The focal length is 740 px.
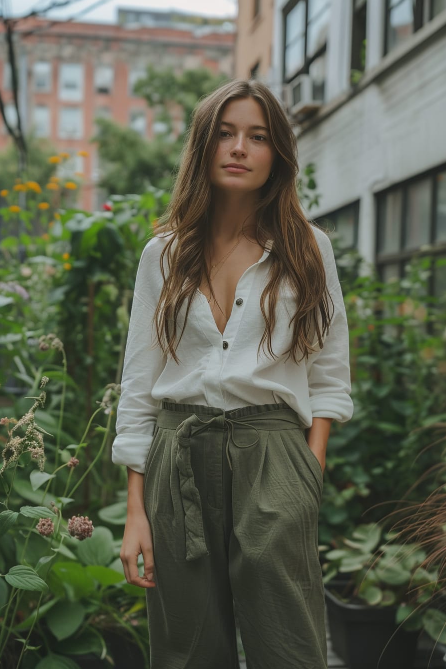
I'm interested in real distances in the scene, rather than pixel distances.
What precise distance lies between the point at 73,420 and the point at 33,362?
0.40 metres

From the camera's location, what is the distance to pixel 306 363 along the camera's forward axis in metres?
1.48

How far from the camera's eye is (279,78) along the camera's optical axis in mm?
8110

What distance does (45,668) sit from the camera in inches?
71.0

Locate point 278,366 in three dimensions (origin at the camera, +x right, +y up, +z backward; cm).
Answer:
(10, -6, -140)

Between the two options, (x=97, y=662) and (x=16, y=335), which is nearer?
(x=97, y=662)

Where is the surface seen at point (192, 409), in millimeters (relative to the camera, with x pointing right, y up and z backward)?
(-56, -140, -1386)

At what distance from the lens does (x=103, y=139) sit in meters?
24.7

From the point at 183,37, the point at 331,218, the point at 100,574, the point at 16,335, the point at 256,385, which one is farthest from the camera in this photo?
the point at 183,37

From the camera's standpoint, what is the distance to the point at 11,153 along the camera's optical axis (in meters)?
30.5

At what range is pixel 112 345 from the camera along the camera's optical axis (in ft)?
9.26

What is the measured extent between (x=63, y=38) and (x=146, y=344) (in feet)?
133

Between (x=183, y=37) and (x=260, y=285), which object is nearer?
(x=260, y=285)

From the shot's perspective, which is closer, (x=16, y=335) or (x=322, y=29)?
(x=16, y=335)

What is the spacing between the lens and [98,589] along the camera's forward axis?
2.21 meters

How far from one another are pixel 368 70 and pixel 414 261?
2722 mm

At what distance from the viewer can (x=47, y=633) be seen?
6.54 ft

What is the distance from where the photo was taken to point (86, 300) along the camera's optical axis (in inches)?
109

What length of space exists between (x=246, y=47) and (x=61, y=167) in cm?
507

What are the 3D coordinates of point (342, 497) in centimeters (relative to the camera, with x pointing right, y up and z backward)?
(45, -61, -278)

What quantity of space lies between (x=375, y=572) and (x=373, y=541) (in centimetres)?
13

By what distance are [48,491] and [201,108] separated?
1.51 m

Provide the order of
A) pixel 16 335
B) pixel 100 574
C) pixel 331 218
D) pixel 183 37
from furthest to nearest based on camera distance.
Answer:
1. pixel 183 37
2. pixel 331 218
3. pixel 16 335
4. pixel 100 574
